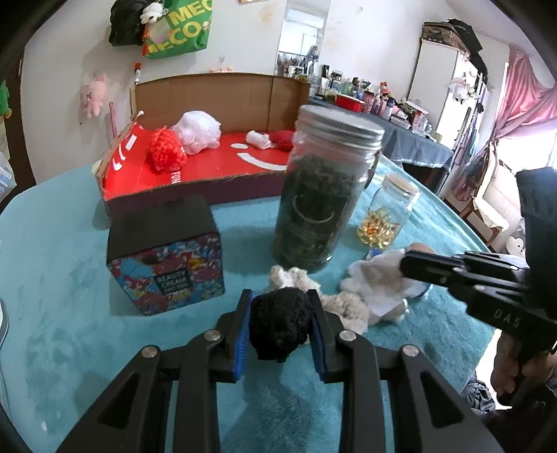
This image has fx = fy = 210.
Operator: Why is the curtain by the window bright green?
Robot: It isn't green; the curtain is pink.
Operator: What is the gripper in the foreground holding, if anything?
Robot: A dark, round, bumpy ball.
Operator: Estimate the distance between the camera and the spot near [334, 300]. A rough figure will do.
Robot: 14 centimetres
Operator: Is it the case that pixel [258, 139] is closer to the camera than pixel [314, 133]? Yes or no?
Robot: no
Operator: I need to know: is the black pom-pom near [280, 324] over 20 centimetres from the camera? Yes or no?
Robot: no
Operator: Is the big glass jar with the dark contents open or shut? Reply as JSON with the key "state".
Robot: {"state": "shut"}
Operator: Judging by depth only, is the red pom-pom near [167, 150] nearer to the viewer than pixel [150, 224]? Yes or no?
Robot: no
